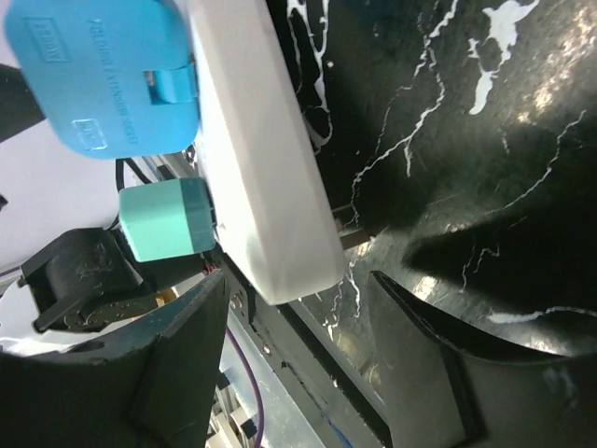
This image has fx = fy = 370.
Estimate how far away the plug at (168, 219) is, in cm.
18.3
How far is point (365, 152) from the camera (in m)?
0.139
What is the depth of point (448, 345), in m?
0.072
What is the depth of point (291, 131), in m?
0.133
